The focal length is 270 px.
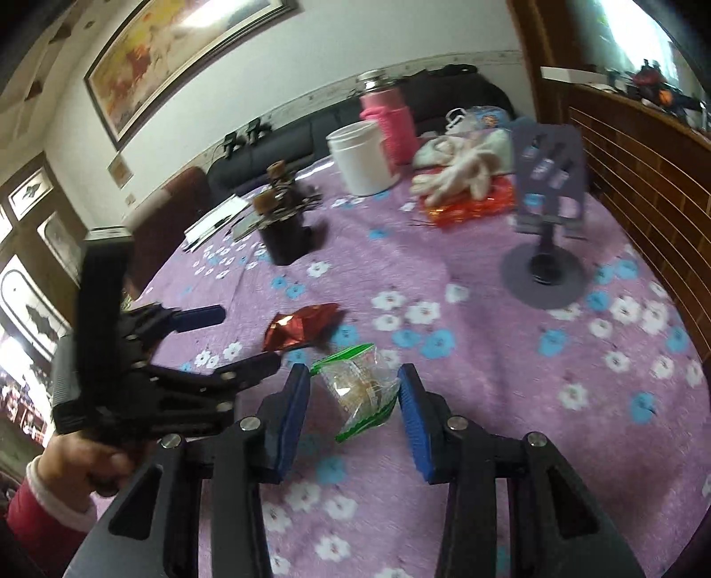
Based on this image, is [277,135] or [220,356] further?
[277,135]

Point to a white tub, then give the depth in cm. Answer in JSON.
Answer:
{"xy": [362, 158], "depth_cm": 35.9}

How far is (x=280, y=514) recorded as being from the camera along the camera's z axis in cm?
13.7

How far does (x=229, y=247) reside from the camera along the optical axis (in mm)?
482

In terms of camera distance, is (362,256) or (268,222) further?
(268,222)

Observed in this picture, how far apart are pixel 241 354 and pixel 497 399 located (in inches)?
9.35

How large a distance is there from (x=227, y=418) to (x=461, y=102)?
151.2 centimetres

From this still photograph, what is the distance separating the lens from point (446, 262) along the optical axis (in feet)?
0.78

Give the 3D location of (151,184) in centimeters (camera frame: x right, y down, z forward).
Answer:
(-177.1, -100.5, 174.9)

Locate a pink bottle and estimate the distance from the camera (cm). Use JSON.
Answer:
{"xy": [391, 119], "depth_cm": 38.0}

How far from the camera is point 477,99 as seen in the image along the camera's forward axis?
3.267ft

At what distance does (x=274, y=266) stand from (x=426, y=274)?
0.675 feet

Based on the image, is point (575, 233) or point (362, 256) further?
point (362, 256)

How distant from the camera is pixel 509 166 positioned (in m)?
0.28

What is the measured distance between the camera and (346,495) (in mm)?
138

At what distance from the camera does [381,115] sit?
14.77 inches

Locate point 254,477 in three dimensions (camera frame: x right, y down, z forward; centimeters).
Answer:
(-2.8, 5.1, 6.2)

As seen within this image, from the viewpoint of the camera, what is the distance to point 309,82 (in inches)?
48.23

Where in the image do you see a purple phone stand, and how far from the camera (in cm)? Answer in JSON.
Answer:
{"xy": [541, 222], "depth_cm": 15.7}

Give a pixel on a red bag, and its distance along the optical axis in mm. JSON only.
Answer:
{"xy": [475, 205], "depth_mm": 263}

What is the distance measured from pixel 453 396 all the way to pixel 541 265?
13.9cm
